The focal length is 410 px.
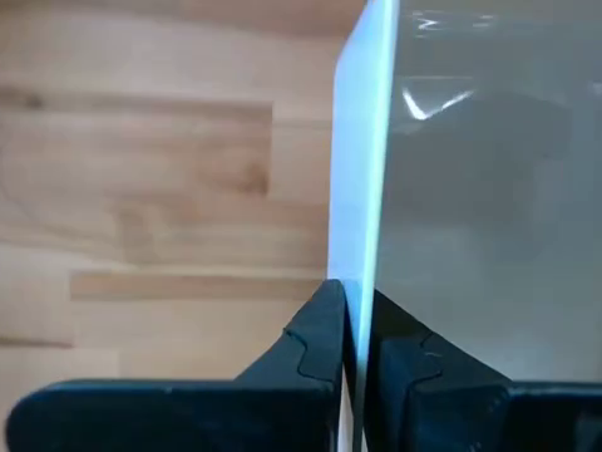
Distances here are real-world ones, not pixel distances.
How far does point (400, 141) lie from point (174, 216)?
118 millimetres

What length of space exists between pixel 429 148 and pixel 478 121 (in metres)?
0.028

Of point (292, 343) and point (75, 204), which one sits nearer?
point (292, 343)

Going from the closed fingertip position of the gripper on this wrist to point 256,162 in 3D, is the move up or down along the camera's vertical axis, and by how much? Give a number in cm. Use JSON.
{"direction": "up", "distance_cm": 5.1}

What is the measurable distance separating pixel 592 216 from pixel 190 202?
21.5cm

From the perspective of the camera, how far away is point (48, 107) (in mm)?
188

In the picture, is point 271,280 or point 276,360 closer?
point 276,360

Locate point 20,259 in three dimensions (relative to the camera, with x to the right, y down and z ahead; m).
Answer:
(-0.139, 0.017, 0.205)

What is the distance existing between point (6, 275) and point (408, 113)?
0.706 feet

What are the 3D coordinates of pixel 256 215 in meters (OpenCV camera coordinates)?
(-0.022, -0.005, 0.208)

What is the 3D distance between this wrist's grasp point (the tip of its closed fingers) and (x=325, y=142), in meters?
0.110

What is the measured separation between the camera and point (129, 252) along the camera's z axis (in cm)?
20.9

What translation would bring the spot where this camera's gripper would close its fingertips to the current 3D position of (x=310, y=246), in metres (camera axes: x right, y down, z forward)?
(-0.009, -0.009, 0.105)

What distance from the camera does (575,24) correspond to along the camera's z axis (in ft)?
0.624

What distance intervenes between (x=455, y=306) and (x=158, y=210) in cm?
16.7

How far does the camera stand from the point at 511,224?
0.213 m

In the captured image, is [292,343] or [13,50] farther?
[13,50]

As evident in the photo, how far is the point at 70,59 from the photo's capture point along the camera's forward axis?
18.4 centimetres

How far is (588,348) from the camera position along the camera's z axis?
236 mm

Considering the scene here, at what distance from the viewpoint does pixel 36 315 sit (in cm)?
21.4

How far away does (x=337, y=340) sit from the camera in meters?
0.071

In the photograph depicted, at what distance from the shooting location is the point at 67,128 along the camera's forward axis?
19.1 cm

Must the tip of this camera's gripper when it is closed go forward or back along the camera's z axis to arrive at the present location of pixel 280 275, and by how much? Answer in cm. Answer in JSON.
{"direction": "forward", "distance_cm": 10.8}

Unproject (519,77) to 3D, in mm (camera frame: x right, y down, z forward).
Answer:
(107, -73, 194)
